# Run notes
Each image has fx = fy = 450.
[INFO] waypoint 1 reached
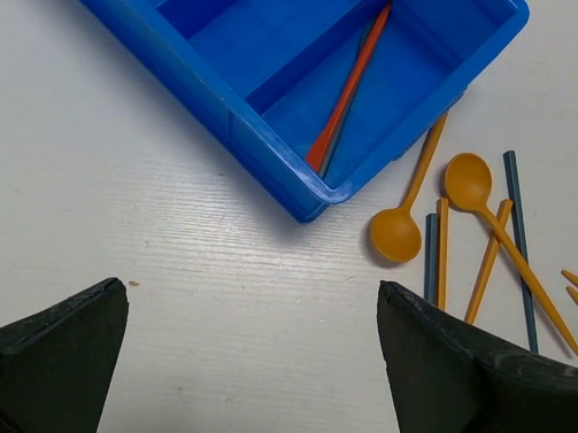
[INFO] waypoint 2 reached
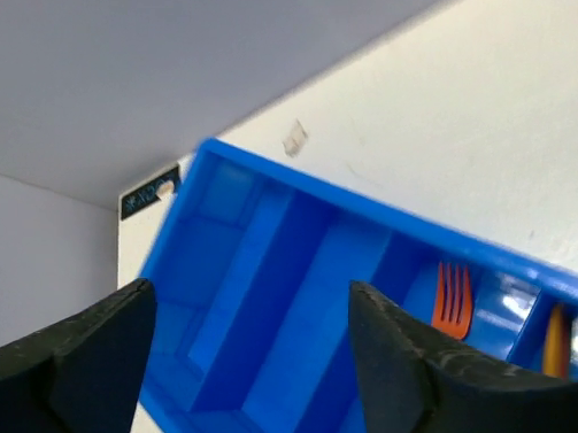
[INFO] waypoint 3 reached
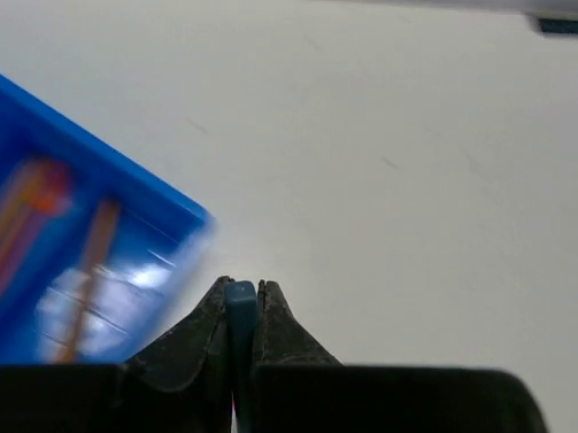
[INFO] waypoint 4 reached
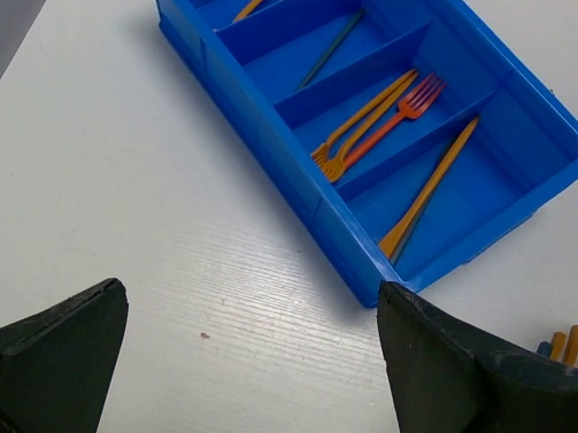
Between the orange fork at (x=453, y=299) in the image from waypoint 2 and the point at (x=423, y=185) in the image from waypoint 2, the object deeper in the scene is the point at (x=423, y=185) in the image from waypoint 2.
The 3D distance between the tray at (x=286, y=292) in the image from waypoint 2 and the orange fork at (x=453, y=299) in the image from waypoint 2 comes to 12 centimetres.
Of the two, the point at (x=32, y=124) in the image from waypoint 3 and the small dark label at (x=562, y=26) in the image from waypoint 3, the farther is the small dark label at (x=562, y=26) in the image from waypoint 3.
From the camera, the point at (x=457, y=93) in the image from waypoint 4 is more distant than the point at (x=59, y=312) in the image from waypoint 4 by 31 centimetres.
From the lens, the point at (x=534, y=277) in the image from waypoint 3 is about 48 centimetres away.
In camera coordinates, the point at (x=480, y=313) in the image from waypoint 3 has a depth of 45 centimetres.
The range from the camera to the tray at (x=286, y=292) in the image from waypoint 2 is 35 centimetres.
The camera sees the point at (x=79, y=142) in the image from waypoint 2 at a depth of 46 centimetres.
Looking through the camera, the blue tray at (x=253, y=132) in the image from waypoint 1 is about 26 centimetres away.
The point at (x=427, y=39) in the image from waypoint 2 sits 36 centimetres from the camera.
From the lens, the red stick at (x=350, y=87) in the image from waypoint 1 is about 35 centimetres away.
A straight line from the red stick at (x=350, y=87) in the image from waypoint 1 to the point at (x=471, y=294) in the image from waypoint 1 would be 18 centimetres long.
